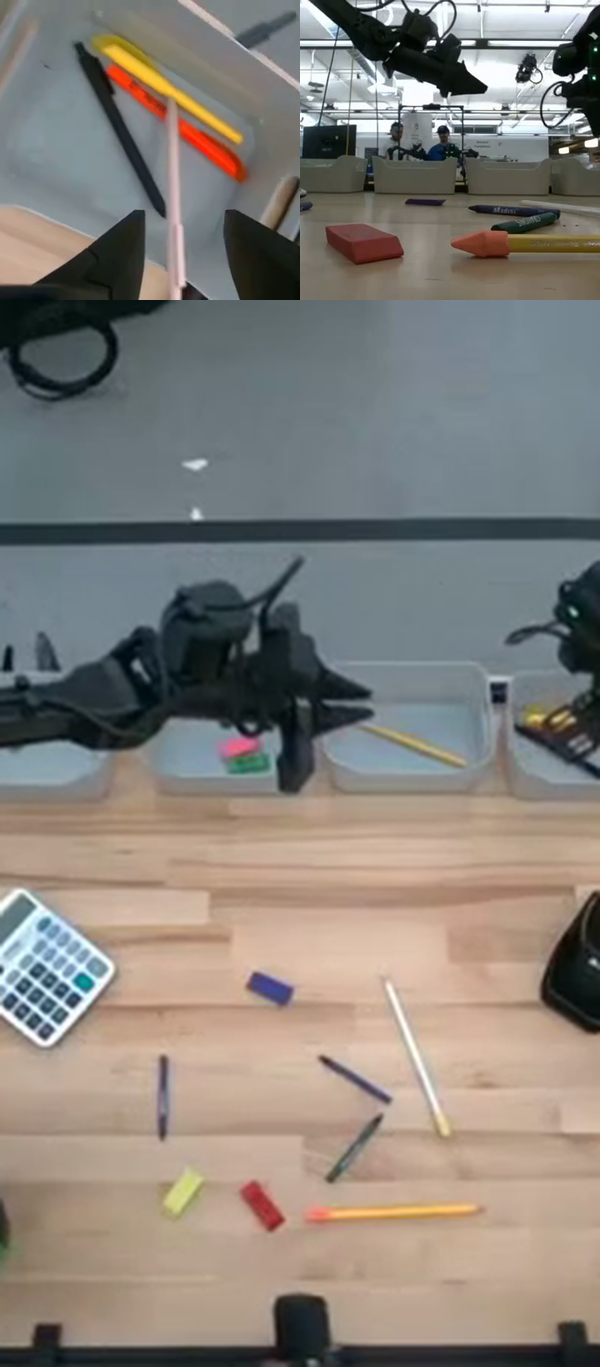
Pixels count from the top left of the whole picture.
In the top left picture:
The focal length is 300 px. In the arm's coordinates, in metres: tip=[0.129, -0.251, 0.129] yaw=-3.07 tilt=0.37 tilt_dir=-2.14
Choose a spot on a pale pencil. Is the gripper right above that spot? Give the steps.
Pale pencil: at (173, 187)
Going straight down, the gripper lands at: (135, 182)
Gap right in the image ≈ 0.026 m
Gap up in the image ≈ -0.002 m
Image right, in the arm's axes = (cos(yaw), sin(yaw)) = (cos(-3.07), sin(-3.07)) = (-0.997, -0.072)
Image up, in the arm's axes = (-sin(yaw), cos(yaw)) = (0.072, -0.997)
Move = gap right × image right + gap up × image up = 0.026 × (-0.997, -0.072) + (-0.002) × (0.072, -0.997) = (-0.026, 0.000) m
Target = tip + move = (0.129, -0.251) + (-0.026, 0.000) = (0.103, -0.251) m
Distance to move = √((-0.026)² + 0.000²) = 0.026 m
Lined up (within 0.02 m)? 0.026 ≥ 0.02, so no
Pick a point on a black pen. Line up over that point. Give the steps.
Black pen: at (121, 131)
Going straight down, the gripper lands at: (135, 182)
Gap right in the image ≈ -0.012 m
Gap up in the image ≈ 0.040 m
Image right, in the arm's axes = (cos(yaw), sin(yaw)) = (cos(-3.07), sin(-3.07)) = (-0.997, -0.072)
Image up, in the arm's axes = (-sin(yaw), cos(yaw)) = (0.072, -0.997)
Move = gap right × image right + gap up × image up = -0.012 × (-0.997, -0.072) + 0.040 × (0.072, -0.997) = (0.015, -0.039) m
Target = tip + move = (0.129, -0.251) + (0.015, -0.039) = (0.144, -0.290) m
Distance to move = √(0.015² + (-0.039)²) = 0.042 m
Lined up before moving (within 0.02 m)? 0.042 ≥ 0.02, so no
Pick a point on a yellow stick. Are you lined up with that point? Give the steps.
Yellow stick: at (168, 89)
Going straight down, the gripper lands at: (135, 182)
Gap right in the image ≈ 0.022 m
Gap up in the image ≈ 0.072 m
Image right, in the arm's axes = (cos(yaw), sin(yaw)) = (cos(-3.07), sin(-3.07)) = (-0.997, -0.072)
Image up, in the arm's axes = (-sin(yaw), cos(yaw)) = (0.072, -0.997)
Move = gap right × image right + gap up × image up = 0.022 × (-0.997, -0.072) + 0.072 × (0.072, -0.997) = (-0.017, -0.073) m
Target = tip + move = (0.129, -0.251) + (-0.017, -0.073) = (0.112, -0.324) m
Distance to move = √((-0.017)² + (-0.073)²) = 0.075 m
Lined up (within 0.02 m)? 0.075 ≥ 0.02, so no
